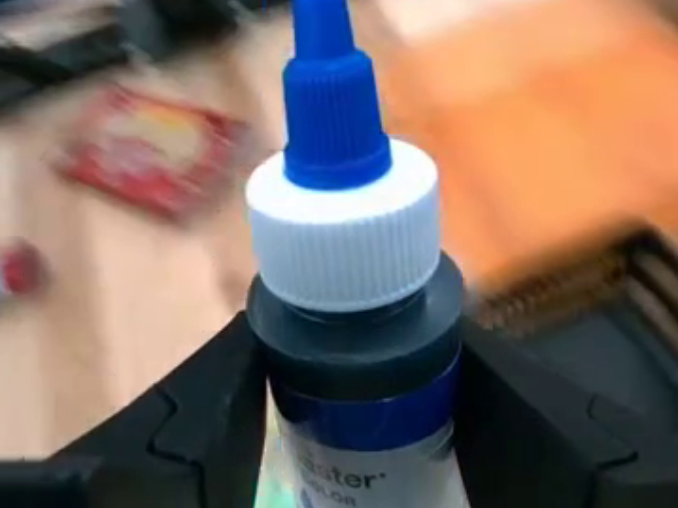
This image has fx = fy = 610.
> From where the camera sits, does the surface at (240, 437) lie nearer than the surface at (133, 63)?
Yep.
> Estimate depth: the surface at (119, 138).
51.0 cm.
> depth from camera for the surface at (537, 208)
42.4 cm.
